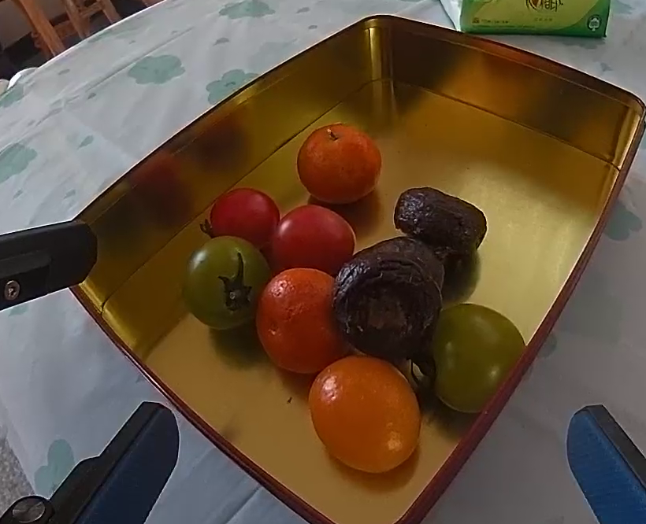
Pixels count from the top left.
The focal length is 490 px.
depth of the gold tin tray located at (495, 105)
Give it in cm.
Around 27cm.
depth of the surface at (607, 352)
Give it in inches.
Around 7in.
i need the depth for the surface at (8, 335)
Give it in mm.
Around 220mm.
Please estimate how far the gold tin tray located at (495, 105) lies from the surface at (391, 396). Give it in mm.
Around 198mm.
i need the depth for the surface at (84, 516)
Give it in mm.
Around 66mm.
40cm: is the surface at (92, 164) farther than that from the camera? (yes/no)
No.
